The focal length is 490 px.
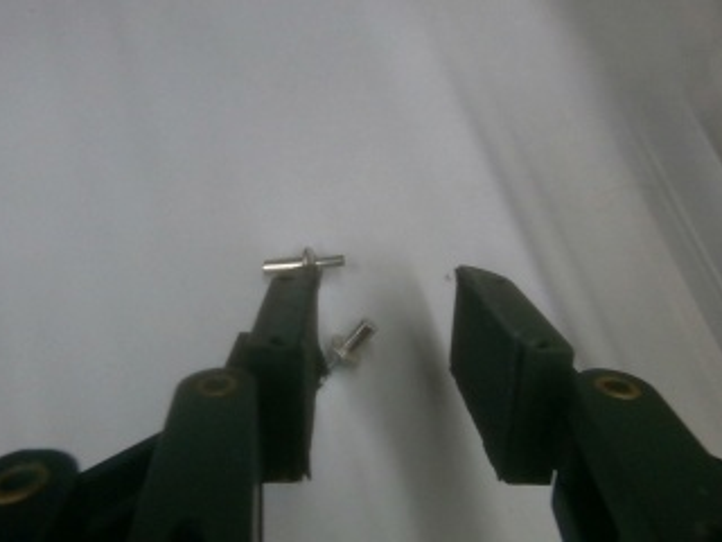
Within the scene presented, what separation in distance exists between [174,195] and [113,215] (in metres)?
0.018

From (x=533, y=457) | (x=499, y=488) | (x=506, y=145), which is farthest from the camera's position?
(x=506, y=145)

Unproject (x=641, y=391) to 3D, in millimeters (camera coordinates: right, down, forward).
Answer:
(38, 16, 67)

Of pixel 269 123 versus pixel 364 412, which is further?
pixel 269 123

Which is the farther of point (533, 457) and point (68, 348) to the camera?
point (68, 348)

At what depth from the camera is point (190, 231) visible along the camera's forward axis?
0.442 ft

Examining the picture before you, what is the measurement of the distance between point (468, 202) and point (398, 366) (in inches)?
1.92

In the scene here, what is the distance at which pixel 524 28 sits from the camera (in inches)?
5.88

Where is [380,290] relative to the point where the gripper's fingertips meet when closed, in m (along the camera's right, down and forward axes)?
(0.001, -0.001, 0.018)

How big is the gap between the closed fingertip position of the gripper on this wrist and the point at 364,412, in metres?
0.031

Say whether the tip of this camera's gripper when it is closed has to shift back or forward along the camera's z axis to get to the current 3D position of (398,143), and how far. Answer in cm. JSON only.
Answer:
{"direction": "forward", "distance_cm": 2.8}

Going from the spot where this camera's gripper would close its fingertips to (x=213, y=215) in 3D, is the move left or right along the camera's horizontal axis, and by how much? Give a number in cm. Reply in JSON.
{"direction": "left", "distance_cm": 4.6}

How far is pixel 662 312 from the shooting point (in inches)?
5.05

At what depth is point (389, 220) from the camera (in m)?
0.135

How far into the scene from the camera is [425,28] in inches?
5.90

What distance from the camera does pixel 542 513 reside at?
4.60 inches

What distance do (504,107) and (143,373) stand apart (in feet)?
0.407

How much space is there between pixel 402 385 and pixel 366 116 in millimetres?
77

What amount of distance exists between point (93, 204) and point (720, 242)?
0.172 meters

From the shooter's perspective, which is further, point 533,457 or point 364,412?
point 364,412

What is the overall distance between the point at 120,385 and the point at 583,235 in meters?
0.128

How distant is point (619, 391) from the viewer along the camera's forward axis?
0.068 m

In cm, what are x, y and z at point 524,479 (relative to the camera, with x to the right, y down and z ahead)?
(2.5, 3.2, 7.5)

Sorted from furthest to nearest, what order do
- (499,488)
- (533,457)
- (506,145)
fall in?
(506,145) > (499,488) > (533,457)

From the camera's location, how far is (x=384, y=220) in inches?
5.31

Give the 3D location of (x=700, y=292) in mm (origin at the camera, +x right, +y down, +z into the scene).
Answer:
(88, 5, 129)

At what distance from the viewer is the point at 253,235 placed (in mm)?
134
